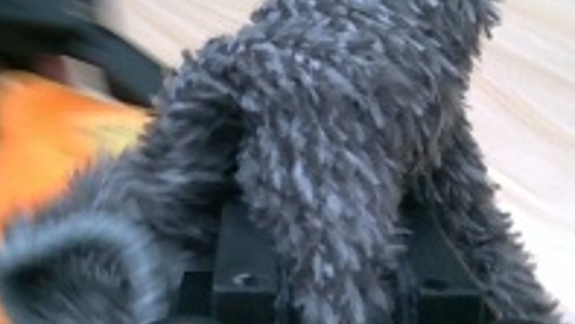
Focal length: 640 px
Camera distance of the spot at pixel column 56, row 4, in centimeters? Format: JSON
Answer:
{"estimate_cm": 17.5}
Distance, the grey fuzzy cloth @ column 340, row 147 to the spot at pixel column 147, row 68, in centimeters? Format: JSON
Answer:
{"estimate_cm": 10.9}
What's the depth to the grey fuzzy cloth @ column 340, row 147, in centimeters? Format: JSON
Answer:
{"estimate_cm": 7.6}
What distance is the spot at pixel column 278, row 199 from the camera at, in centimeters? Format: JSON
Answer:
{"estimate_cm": 7.6}
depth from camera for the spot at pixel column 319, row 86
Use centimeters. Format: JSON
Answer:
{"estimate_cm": 7.7}
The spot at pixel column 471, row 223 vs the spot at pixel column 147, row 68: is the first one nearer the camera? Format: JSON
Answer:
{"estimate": true}
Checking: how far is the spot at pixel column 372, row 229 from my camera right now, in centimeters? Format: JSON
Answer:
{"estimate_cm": 7.3}
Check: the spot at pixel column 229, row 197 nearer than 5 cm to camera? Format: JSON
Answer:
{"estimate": false}
